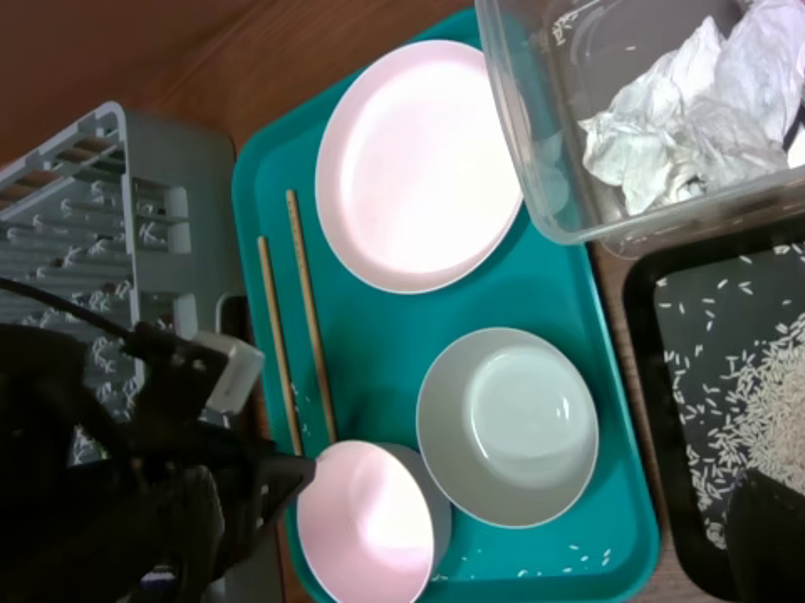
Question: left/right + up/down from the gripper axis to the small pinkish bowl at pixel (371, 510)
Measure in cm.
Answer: left by 7.7, down by 24.7

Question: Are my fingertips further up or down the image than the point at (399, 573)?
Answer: Up

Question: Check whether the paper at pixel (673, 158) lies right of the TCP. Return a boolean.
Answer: True

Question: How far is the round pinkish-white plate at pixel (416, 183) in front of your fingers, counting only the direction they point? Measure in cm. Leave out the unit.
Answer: 34.1

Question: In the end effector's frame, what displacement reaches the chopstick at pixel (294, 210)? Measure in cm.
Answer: left by 15.6, down by 5.5, forward by 39.1

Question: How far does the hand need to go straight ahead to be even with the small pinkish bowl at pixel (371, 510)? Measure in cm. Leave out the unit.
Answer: 23.8

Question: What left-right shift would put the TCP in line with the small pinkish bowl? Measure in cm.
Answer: left by 7.7

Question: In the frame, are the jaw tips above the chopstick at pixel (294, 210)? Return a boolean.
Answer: False

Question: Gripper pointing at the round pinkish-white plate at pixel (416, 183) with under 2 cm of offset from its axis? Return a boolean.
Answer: False

